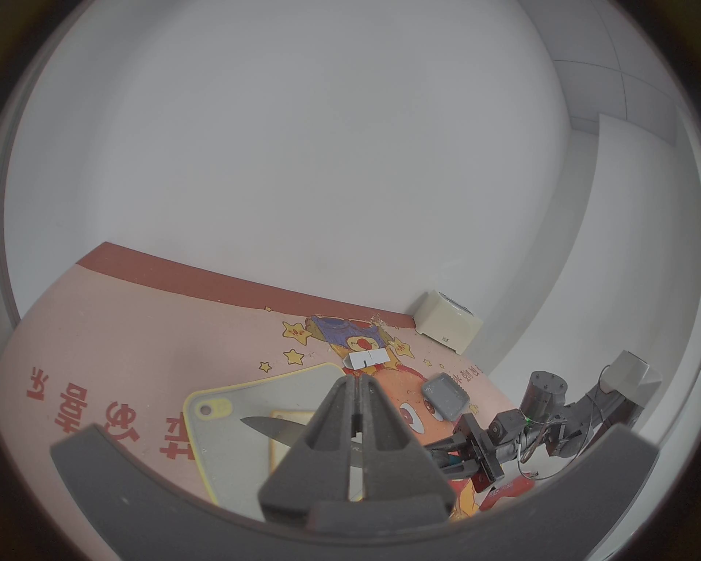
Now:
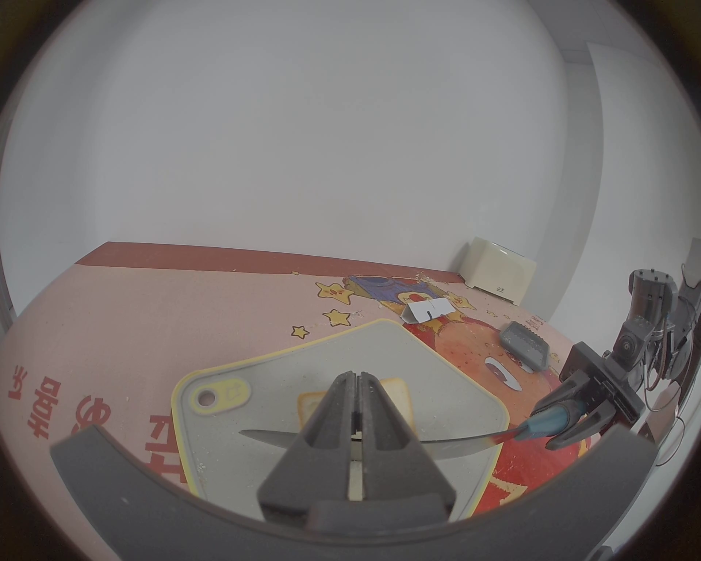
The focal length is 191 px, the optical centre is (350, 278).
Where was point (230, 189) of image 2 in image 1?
[224, 224]
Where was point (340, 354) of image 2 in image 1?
[291, 388]
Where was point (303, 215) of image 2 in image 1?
[283, 256]
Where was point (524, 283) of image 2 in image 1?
[468, 337]
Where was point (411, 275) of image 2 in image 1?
[366, 318]
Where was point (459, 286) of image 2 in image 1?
[408, 331]
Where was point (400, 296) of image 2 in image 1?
[349, 340]
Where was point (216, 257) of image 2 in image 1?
[204, 282]
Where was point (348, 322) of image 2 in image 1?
[301, 362]
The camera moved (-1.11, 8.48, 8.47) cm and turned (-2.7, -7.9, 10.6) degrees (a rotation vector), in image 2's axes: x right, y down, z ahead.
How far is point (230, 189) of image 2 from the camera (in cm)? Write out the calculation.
In image 1: (224, 224)
Lens distortion: too large to triangulate
Estimated depth ≈ 31.2 cm
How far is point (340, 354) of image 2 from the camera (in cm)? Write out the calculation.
In image 1: (291, 388)
Lens distortion: too large to triangulate
Estimated depth ≈ 18.5 cm
